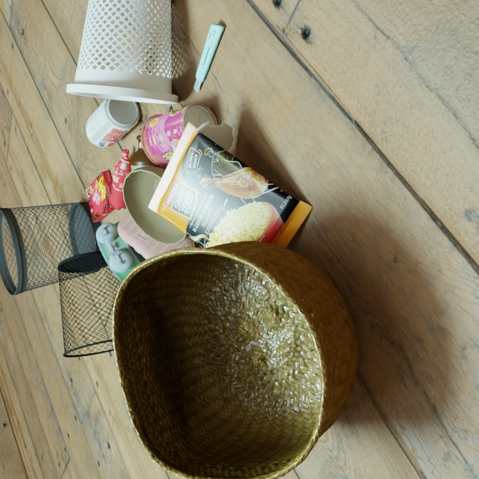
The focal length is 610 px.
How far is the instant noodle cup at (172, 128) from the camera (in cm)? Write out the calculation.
Edge pixels: (146, 156), (204, 105)
True size parallel to the image plane ~ 12.9 cm
Apparent size = sqrt((204 - 146)**2 + (156 - 105)**2) = 77 px
Distance from the camera = focal length * true size / apparent size = 610 * 12.9 / 77 = 102.2 cm
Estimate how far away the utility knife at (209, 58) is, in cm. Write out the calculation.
Edge pixels: (219, 23), (194, 90)
True size parallel to the image plane ~ 11.5 cm
Apparent size = sqrt((219 - 194)**2 + (90 - 23)**2) = 72 px
Distance from the camera = focal length * true size / apparent size = 610 * 11.5 / 72 = 97.4 cm
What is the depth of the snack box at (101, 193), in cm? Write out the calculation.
Edge pixels: (98, 175), (100, 221)
True size parallel to the image plane ~ 11.1 cm
Apparent size = sqrt((100 - 98)**2 + (221 - 175)**2) = 46 px
Distance from the camera = focal length * true size / apparent size = 610 * 11.1 / 46 = 147.2 cm
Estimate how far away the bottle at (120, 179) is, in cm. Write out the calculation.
Edge pixels: (124, 149), (115, 209)
True size parallel to the image plane ~ 13.2 cm
Apparent size = sqrt((124 - 115)**2 + (209 - 149)**2) = 61 px
Distance from the camera = focal length * true size / apparent size = 610 * 13.2 / 61 = 132.0 cm
